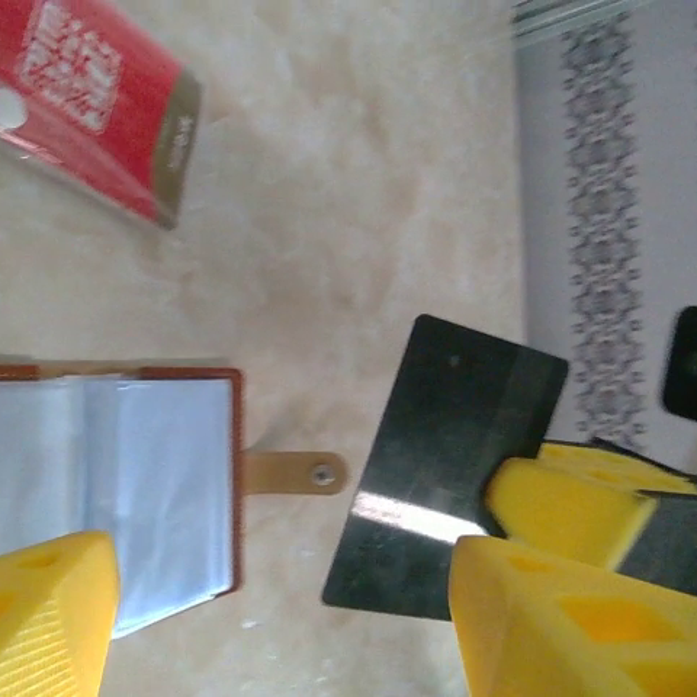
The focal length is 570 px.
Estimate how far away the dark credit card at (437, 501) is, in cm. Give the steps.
Actual size ≈ 8.3 cm
Edges: (399, 613), (494, 337)
Size in the image = √((494 - 399)² + (613 - 337)²) = 292 px
Depth = focal length · actual size / size in the image = 570 · 8.3 / 292 = 16.2 cm
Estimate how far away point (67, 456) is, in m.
0.200
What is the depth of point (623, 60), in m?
0.653
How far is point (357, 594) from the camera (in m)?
0.159
